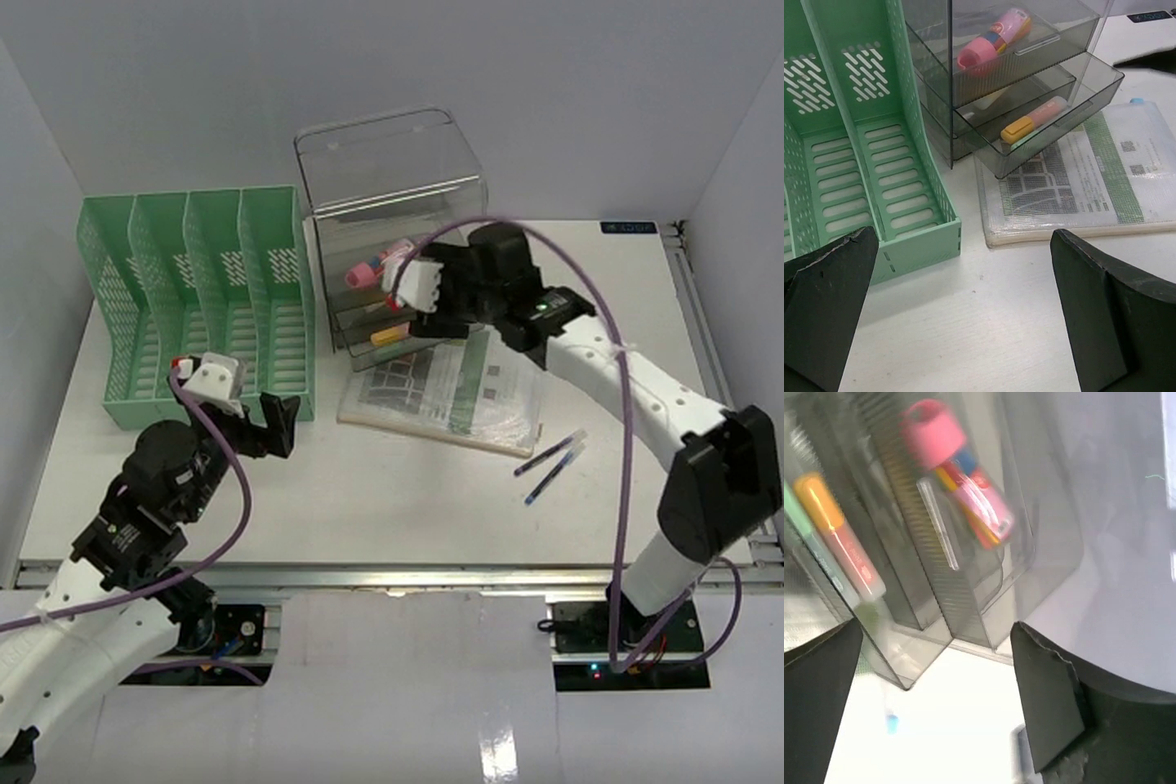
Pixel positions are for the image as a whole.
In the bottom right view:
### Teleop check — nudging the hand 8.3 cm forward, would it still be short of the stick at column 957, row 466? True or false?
True

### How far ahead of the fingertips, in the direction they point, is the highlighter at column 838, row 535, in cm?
~13 cm

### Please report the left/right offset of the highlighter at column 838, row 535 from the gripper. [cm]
Left 9 cm

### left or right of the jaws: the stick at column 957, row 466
Right

